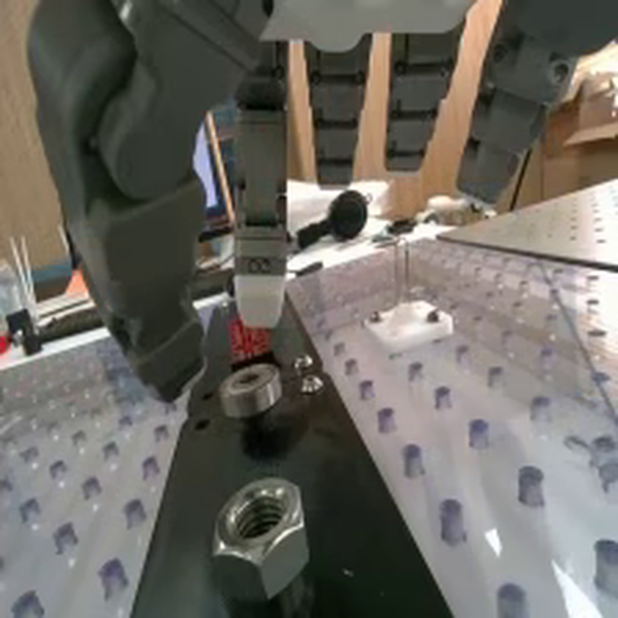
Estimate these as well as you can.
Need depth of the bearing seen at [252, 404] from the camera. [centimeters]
About 13.7 cm.

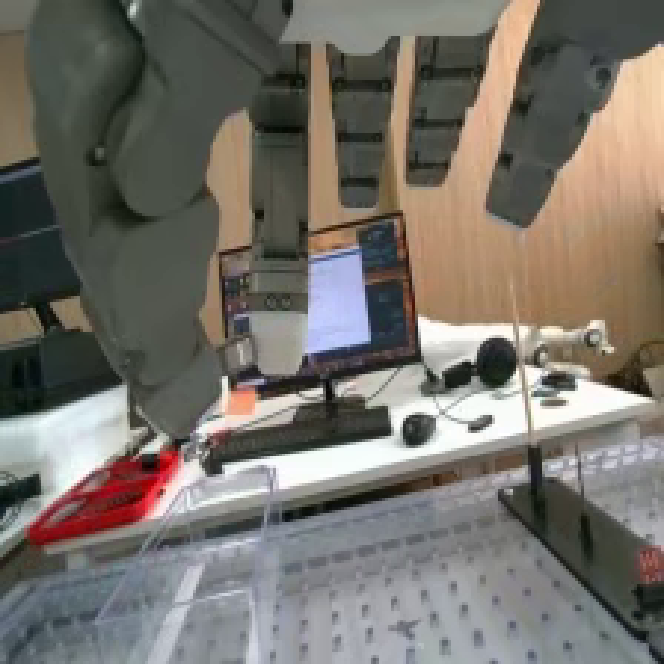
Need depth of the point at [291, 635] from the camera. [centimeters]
About 31.0 cm.

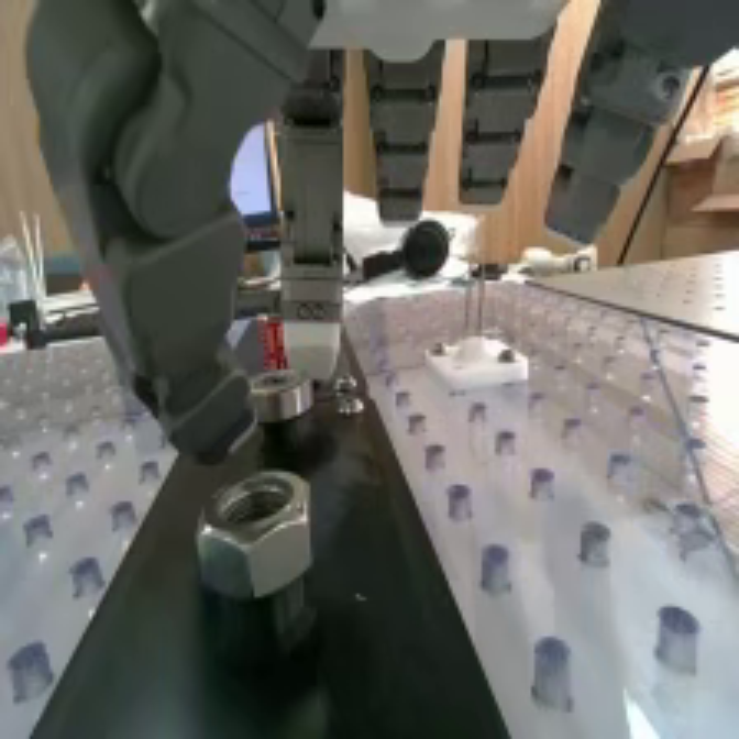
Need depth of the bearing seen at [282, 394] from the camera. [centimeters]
About 13.6 cm.

